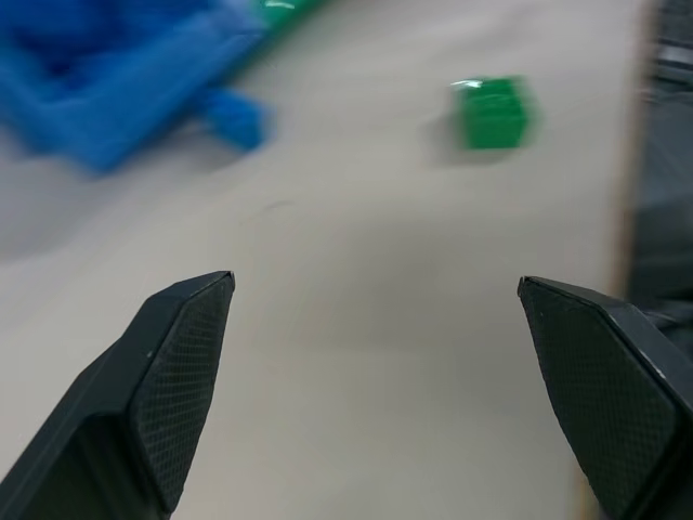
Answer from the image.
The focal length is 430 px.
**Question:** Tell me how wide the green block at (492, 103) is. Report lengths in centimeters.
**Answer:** 3.4 cm.

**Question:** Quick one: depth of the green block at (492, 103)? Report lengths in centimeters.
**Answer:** 20.6 cm.

